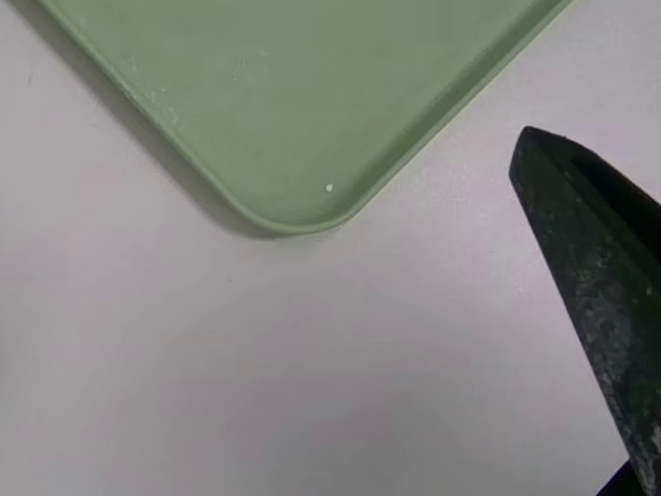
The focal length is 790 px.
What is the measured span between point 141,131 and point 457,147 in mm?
124

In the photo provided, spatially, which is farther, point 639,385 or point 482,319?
point 482,319

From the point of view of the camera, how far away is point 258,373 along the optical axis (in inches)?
11.68

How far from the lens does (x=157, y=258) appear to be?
0.288 m

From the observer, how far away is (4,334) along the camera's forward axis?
270 millimetres

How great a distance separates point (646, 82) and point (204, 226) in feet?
0.628

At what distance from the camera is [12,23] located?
0.276 m

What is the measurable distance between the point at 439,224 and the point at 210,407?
11.2cm

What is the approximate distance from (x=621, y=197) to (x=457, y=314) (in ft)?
0.689

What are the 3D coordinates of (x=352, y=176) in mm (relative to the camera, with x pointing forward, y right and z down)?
(309, 7, -28)

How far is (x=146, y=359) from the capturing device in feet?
0.935

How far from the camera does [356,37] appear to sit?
0.313m

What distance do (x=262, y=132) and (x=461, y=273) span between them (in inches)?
3.68

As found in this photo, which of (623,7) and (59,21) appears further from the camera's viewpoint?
(623,7)

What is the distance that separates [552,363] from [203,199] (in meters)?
0.148

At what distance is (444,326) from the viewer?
0.318m

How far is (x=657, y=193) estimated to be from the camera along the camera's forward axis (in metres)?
0.349

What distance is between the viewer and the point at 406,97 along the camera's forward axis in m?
0.318

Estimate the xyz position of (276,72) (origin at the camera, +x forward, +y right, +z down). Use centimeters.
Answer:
(30.3, -2.1, -6.8)

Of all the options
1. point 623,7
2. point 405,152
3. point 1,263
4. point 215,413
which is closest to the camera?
point 1,263

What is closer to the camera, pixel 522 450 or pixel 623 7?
pixel 522 450

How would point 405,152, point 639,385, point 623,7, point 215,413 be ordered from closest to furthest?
point 639,385 → point 215,413 → point 405,152 → point 623,7

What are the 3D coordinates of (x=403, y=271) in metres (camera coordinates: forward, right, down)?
(0.315, 0.026, 0.008)
